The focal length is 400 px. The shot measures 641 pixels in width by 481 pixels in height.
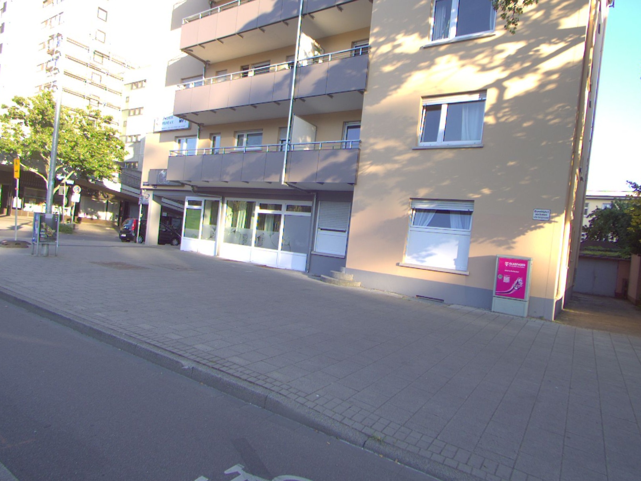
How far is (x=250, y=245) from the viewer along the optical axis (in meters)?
16.8

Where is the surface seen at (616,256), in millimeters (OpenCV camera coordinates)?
(18600, 960, 24512)

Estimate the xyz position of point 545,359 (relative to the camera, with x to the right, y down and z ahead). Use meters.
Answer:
(3.41, 1.73, 5.89)

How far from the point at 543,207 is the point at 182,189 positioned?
1564 cm

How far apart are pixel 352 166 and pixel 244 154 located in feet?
21.8

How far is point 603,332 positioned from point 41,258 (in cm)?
1456

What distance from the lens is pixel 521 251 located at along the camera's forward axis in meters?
9.43

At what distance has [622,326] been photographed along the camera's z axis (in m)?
9.77

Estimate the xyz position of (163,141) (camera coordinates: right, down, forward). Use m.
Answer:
(-7.98, -4.83, 20.34)

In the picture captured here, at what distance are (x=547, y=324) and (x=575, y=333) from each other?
2.81 ft

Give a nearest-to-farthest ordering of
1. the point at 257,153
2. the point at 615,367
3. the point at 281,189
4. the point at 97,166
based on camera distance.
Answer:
the point at 615,367 < the point at 257,153 < the point at 281,189 < the point at 97,166

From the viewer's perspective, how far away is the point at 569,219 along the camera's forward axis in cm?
942

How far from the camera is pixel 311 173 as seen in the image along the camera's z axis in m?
12.9

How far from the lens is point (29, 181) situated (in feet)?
138

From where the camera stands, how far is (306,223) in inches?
597

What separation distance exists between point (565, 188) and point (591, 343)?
3.53 meters

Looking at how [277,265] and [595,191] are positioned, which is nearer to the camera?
[277,265]

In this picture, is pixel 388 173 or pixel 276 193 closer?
pixel 388 173

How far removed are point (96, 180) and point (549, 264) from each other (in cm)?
3241

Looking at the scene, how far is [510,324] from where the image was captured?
809cm

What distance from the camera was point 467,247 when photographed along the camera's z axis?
10.3 metres

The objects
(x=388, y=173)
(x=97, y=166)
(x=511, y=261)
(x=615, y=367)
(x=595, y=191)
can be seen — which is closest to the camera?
(x=615, y=367)

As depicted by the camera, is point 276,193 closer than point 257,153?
No
